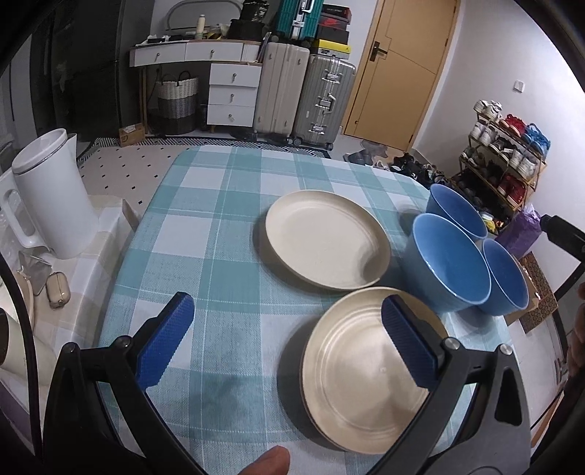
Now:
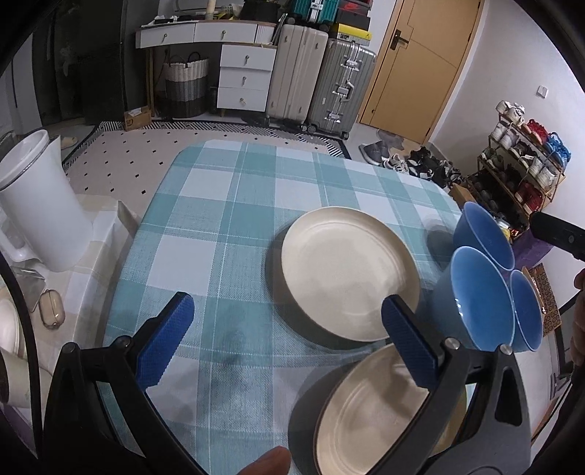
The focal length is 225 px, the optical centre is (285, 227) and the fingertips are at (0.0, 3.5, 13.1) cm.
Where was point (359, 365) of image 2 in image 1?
[340, 303]
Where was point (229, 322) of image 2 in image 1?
[223, 278]
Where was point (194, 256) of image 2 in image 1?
[193, 229]
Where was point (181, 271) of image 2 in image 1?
[182, 240]
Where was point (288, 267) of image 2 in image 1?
[272, 235]
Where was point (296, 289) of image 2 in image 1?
[280, 251]
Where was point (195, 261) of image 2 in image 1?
[194, 233]
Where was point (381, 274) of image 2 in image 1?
[355, 243]
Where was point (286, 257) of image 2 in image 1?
[270, 228]
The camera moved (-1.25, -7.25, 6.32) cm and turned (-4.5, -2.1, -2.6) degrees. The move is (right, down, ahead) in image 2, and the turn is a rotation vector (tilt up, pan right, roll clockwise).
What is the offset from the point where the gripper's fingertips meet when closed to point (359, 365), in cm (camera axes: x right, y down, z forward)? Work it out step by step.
In image 1: (340, 303)
Lens distortion: too large to triangulate
Depth by eye ~ 20.6 cm
Right of the camera ~ 8.3 cm
Down from the camera ~ 15.4 cm
Offset = (right, down, depth) - fingertips = (8.3, 15.4, 20.6) - (0.0, 3.5, 13.1) = (8.3, 11.9, 7.5) cm
Is that point where the fingertips would close? no
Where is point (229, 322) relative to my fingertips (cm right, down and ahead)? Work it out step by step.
In image 1: (223, 278)
Lens distortion: too large to triangulate
Depth by eye ~ 24.8 cm
Right of the camera ~ -6.8 cm
Down from the camera ~ 11.5 cm
Offset = (right, down, depth) - fingertips = (-6.8, 11.5, 24.8) - (0.0, 3.5, 13.1) = (-6.8, 8.0, 11.7) cm
Is that point where the fingertips would close? no
